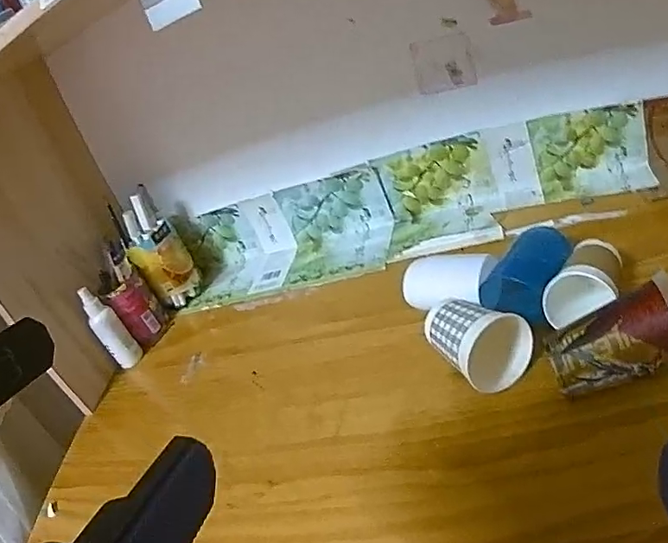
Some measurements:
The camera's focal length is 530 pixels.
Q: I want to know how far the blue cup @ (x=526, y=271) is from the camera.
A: The depth is 45.9 centimeters.
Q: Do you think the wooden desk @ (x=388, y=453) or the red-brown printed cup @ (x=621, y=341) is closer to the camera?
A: The red-brown printed cup is nearer.
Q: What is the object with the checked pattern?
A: It is a cup lying on its side.
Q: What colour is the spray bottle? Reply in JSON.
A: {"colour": "white"}
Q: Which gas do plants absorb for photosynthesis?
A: Carbon dioxide
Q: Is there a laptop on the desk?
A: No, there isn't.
